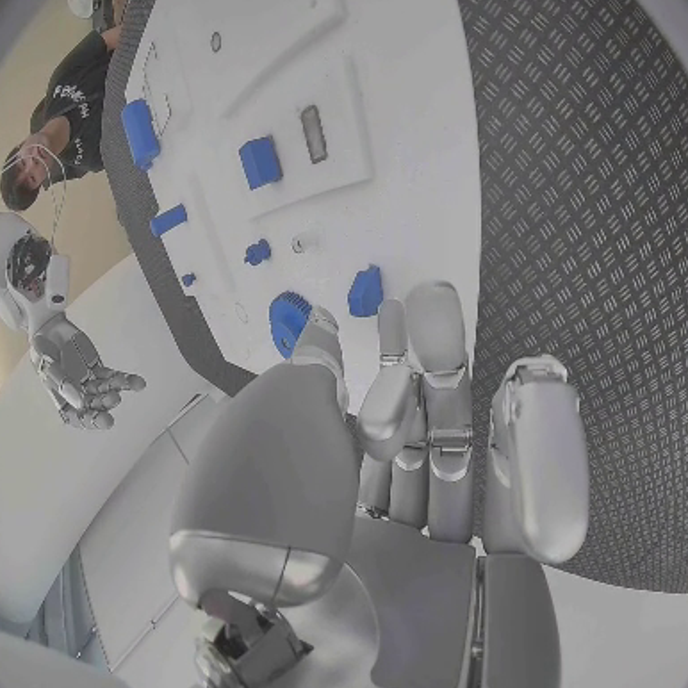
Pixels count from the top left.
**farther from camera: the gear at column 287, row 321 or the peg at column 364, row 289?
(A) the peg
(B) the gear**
B

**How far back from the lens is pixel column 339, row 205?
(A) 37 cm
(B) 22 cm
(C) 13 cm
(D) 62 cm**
C

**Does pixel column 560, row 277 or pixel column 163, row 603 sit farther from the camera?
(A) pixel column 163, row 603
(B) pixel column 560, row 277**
A

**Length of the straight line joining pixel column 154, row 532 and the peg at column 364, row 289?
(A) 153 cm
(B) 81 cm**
A

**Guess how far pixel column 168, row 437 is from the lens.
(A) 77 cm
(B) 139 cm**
B

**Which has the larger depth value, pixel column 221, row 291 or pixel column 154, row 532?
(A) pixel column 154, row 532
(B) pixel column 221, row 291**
A

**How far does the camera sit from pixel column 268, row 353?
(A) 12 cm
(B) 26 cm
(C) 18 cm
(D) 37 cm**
B

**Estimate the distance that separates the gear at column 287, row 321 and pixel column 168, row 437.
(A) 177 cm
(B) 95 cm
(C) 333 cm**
A

